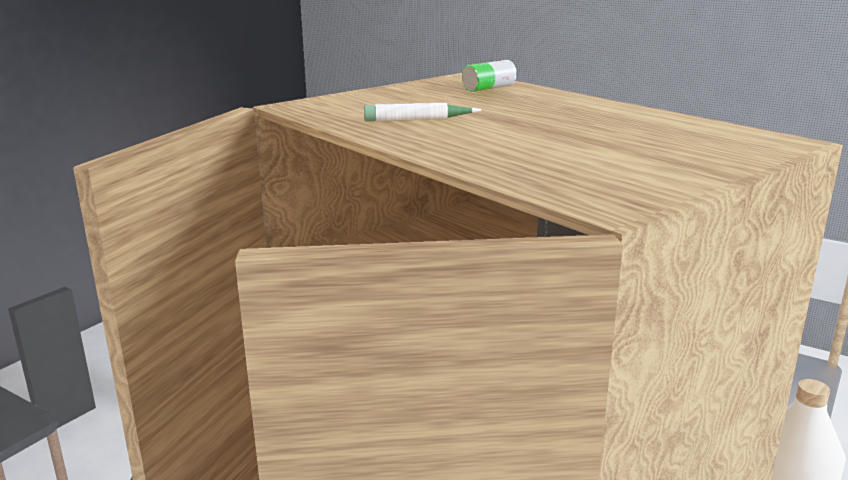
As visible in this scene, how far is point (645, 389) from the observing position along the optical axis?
18.53 inches

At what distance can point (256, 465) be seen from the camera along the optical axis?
779 millimetres

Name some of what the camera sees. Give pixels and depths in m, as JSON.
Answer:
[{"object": "battery", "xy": [488, 75], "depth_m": 0.741}]

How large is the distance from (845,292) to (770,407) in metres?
1.835

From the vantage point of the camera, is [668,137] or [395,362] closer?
[395,362]

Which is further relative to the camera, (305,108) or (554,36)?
(554,36)

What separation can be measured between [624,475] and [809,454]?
0.417 m

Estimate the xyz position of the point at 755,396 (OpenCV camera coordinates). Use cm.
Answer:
(26.1, 12.3, 59.5)

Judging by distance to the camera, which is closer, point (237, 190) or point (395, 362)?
point (395, 362)

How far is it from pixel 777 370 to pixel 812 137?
2.753m

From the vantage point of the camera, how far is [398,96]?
73.1 cm

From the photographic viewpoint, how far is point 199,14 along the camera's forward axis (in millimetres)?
3626

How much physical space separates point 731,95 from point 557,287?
3.036 metres

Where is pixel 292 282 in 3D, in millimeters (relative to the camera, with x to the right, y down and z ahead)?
(-67, 22, 383)

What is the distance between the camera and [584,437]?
17.19 inches

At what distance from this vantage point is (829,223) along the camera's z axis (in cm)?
307.3

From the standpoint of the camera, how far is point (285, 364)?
1.314ft

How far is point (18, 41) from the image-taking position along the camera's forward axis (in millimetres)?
2929
